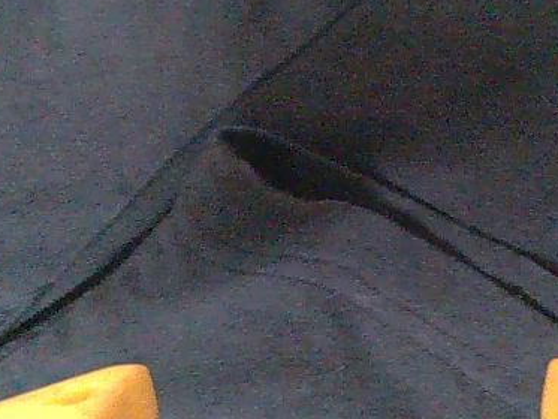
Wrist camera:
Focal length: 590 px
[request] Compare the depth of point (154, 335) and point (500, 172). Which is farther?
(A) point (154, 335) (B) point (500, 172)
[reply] (A) point (154, 335)
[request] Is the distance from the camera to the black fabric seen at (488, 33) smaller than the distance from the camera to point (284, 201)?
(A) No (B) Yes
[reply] (B) Yes
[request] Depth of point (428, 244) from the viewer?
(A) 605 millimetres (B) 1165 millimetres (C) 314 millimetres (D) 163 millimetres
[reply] (D) 163 millimetres
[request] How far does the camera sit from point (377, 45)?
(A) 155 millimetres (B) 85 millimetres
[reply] (A) 155 millimetres
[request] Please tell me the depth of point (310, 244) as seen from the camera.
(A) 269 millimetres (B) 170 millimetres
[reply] (B) 170 millimetres
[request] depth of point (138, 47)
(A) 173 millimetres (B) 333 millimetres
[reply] (A) 173 millimetres
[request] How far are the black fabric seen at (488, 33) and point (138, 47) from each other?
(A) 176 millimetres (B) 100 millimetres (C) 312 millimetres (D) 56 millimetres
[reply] (B) 100 millimetres
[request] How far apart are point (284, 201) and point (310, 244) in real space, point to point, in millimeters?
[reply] 14 millimetres
